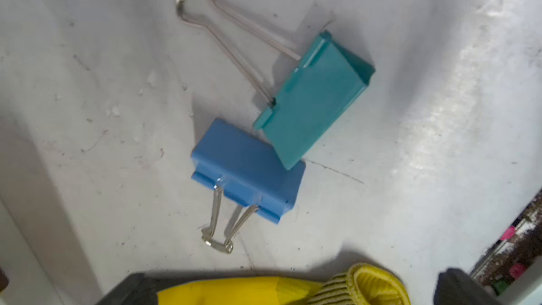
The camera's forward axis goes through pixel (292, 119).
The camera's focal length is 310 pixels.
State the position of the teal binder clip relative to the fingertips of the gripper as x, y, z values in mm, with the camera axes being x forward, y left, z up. [18, -14, 63]
